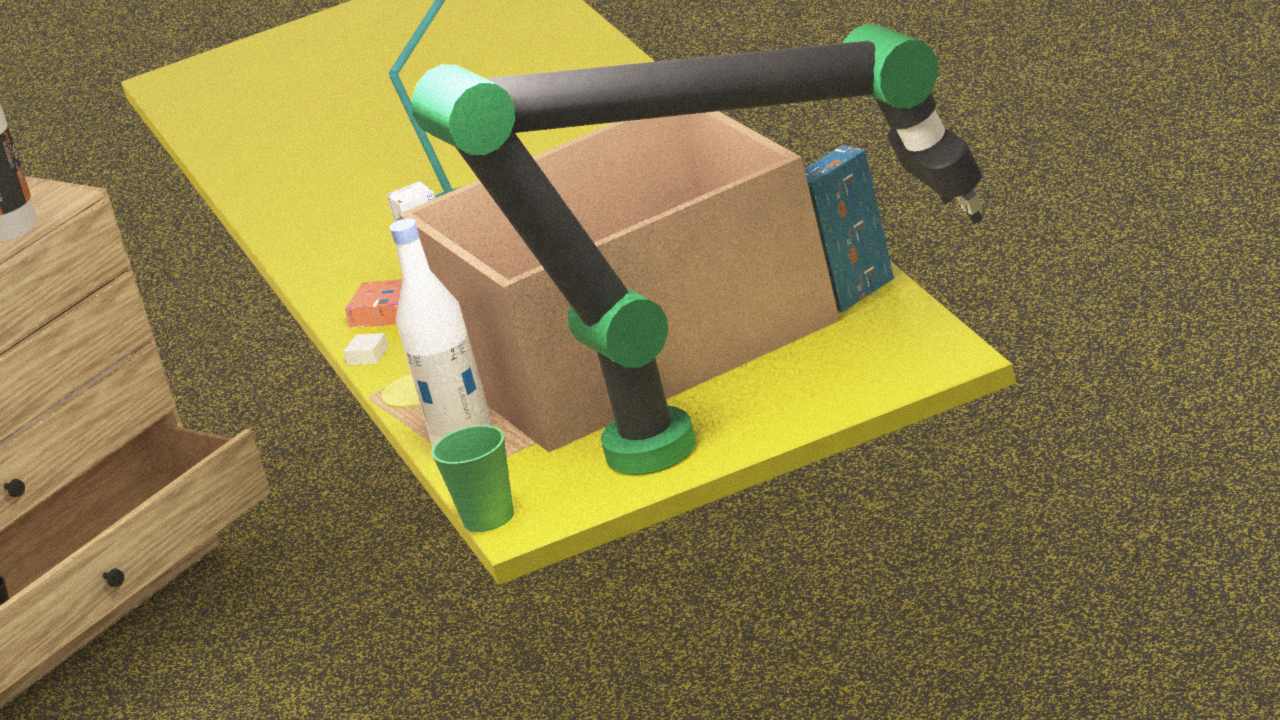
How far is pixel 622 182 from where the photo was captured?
4979mm

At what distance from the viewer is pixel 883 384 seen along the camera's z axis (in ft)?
15.322

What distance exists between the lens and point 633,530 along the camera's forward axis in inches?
179.25

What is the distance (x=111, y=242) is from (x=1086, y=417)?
146.4 centimetres

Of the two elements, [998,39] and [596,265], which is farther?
[998,39]

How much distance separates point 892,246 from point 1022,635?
1286 mm

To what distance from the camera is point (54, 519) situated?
6073 millimetres

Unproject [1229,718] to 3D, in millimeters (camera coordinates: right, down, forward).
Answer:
(755, 459, 5173)

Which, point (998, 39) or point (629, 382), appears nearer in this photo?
point (629, 382)

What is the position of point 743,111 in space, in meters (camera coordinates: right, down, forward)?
(0.186, -0.446, 7.248)

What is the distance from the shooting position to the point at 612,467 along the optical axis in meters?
4.629

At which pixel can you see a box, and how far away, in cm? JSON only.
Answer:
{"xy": [849, 225], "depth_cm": 483.6}

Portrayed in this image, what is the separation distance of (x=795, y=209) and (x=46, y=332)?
61.08 inches

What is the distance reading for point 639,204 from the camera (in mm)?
5000

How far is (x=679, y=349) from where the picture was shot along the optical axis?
4.748m

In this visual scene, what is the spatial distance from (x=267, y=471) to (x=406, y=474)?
257mm

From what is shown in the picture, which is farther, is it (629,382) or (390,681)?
(390,681)

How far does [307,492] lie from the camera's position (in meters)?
6.324

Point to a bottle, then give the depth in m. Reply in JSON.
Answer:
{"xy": [436, 343], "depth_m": 4.658}
